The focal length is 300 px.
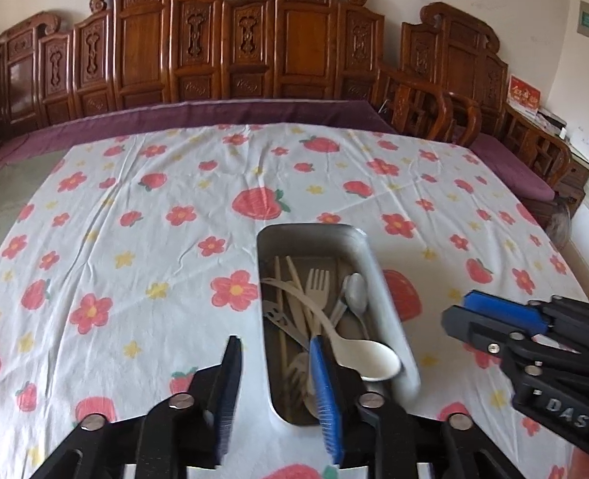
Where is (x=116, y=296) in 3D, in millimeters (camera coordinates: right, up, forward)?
(-202, -61, 292)

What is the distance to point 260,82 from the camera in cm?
114.4

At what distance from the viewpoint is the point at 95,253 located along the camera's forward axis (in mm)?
334

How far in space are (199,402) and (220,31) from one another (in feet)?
4.398

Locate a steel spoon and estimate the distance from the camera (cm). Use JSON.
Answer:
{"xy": [356, 297], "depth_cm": 30.1}

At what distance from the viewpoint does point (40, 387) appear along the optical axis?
193 millimetres

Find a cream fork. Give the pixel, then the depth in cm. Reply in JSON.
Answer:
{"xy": [317, 282], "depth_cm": 33.4}

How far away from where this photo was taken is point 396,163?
59.2 centimetres

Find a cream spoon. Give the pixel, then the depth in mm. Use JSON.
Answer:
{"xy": [372, 358], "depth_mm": 244}

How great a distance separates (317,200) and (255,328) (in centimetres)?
23.6

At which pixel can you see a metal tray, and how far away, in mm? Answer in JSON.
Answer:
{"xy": [379, 280], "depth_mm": 285}

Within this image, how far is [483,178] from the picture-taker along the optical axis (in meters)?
0.628

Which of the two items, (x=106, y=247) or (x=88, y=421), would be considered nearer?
(x=88, y=421)

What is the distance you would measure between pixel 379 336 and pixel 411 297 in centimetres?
8.1

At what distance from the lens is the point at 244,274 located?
33.5cm

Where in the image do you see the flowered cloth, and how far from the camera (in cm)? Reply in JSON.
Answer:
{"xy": [132, 241], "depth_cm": 35.5}

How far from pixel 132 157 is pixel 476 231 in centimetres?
66.2

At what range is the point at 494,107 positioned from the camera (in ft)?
4.188

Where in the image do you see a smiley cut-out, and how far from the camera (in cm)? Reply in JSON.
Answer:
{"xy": [280, 319], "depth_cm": 28.8}

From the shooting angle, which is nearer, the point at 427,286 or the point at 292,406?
the point at 292,406

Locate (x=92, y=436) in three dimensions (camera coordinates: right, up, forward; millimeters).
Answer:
(-54, -51, 52)

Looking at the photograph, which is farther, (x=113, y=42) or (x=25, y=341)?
(x=113, y=42)

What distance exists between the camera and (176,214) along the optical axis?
0.402 m
